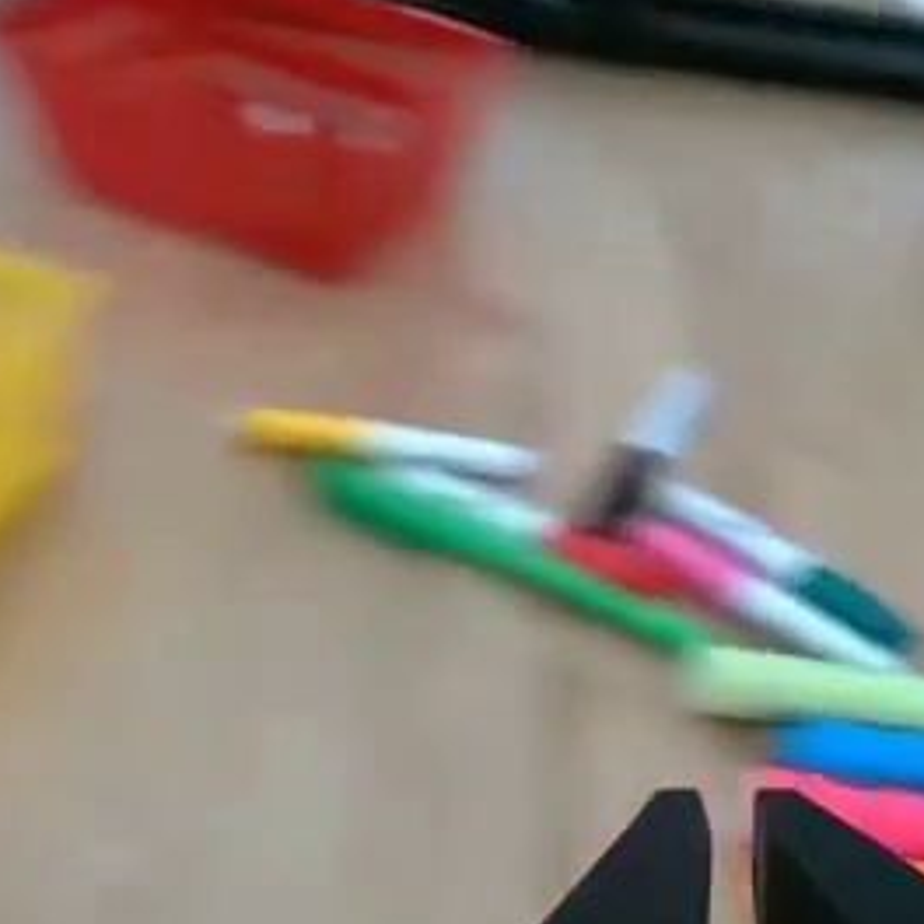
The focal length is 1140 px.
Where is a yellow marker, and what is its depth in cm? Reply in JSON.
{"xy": [274, 428], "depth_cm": 34.5}
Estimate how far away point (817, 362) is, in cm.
42.7
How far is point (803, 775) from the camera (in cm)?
28.0
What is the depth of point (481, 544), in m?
0.325
